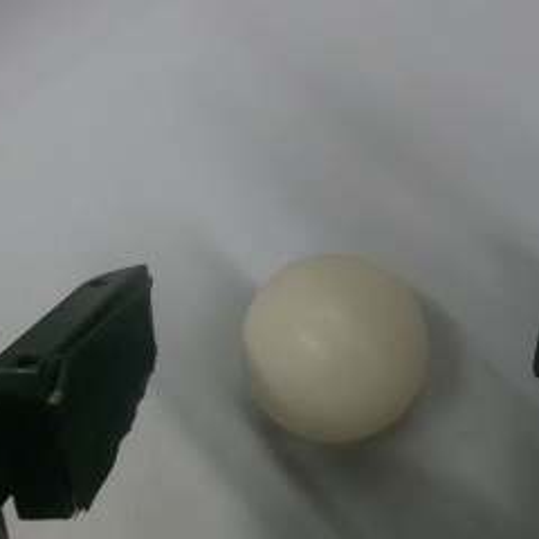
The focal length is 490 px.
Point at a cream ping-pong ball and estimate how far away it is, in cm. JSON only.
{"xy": [333, 324], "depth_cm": 8.9}
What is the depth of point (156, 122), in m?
0.158
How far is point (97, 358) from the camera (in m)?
0.072
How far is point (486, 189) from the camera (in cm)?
13.8
